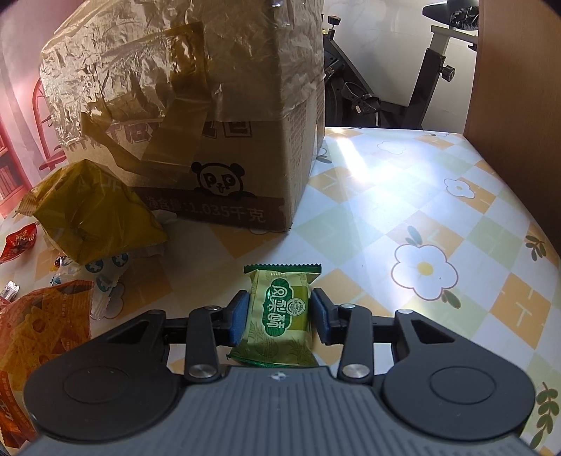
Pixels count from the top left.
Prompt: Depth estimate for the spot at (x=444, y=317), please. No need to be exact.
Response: 0.15 m

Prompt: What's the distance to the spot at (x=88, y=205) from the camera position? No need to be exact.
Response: 0.14 m

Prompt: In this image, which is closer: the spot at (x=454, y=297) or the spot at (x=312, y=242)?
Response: the spot at (x=454, y=297)

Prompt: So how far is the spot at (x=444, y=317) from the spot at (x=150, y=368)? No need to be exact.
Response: 0.17 m

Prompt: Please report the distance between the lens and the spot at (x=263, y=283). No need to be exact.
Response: 0.13 m

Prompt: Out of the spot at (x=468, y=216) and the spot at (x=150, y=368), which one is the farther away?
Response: the spot at (x=468, y=216)

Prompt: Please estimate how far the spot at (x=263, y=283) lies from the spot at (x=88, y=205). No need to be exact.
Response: 0.13 m

